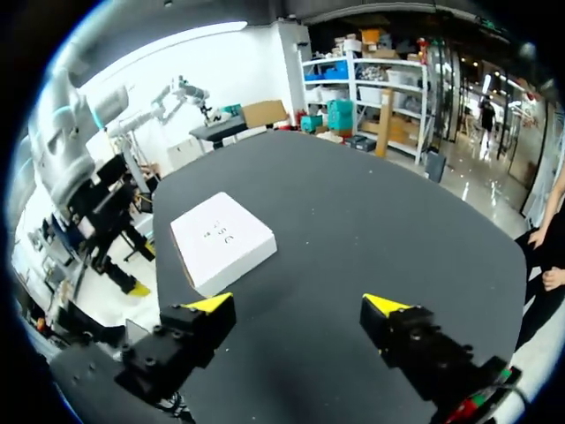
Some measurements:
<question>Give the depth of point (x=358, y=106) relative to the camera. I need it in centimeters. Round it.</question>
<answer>Point (x=358, y=106) sits about 241 cm away.</answer>
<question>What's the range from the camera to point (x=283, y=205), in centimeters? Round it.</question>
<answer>The depth is 40 cm.</answer>
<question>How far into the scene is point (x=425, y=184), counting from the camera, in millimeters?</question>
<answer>Roughly 408 mm from the viewpoint.</answer>
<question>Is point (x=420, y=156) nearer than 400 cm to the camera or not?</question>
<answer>Yes</answer>
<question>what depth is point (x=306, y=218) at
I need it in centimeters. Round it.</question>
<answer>I'd estimate 36 cm.</answer>
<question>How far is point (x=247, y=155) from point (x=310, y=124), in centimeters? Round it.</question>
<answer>Looks like 246 cm.</answer>
